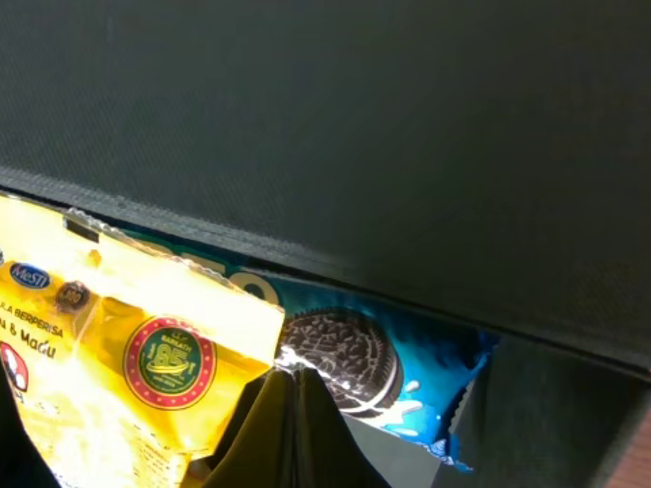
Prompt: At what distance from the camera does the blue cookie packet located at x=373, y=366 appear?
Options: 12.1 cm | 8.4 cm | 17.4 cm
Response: 12.1 cm

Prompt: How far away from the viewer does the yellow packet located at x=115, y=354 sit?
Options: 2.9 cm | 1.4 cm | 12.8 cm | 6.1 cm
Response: 12.8 cm

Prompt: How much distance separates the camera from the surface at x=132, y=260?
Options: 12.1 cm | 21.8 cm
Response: 12.1 cm

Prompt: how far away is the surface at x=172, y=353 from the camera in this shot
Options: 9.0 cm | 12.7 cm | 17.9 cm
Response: 12.7 cm

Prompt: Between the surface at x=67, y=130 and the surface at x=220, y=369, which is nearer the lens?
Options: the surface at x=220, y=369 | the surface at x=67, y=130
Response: the surface at x=67, y=130

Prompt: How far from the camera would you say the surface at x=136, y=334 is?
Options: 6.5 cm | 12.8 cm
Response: 12.8 cm

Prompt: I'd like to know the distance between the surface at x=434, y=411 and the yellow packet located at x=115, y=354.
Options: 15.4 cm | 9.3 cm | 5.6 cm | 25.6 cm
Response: 9.3 cm

